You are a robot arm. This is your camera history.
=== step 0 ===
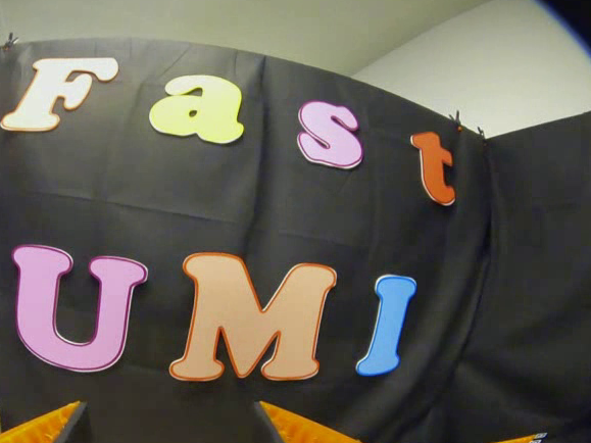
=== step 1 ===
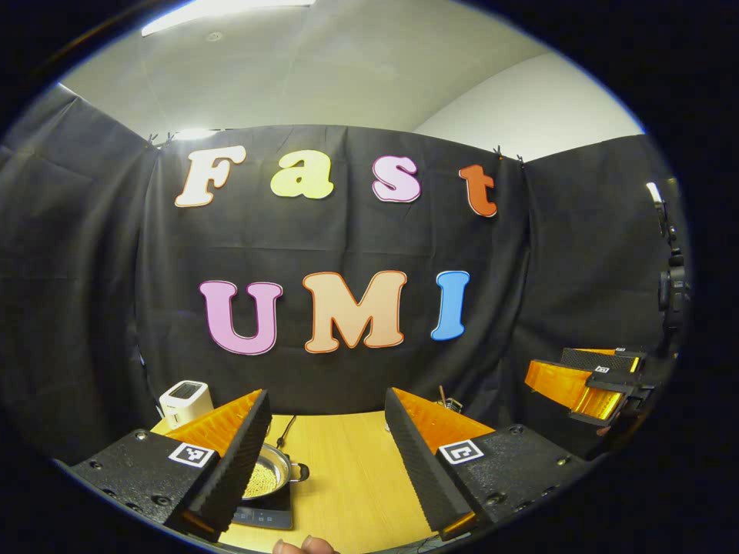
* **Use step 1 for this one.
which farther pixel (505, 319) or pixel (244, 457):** pixel (505, 319)
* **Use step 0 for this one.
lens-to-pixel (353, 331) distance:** 72.6 cm
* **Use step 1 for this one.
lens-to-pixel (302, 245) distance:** 76.1 cm
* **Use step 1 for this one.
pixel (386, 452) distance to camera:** 57.7 cm
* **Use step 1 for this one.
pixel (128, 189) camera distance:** 54.1 cm
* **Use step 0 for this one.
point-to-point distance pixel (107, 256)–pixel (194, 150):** 32.1 cm
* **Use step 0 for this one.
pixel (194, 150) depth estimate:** 67.8 cm
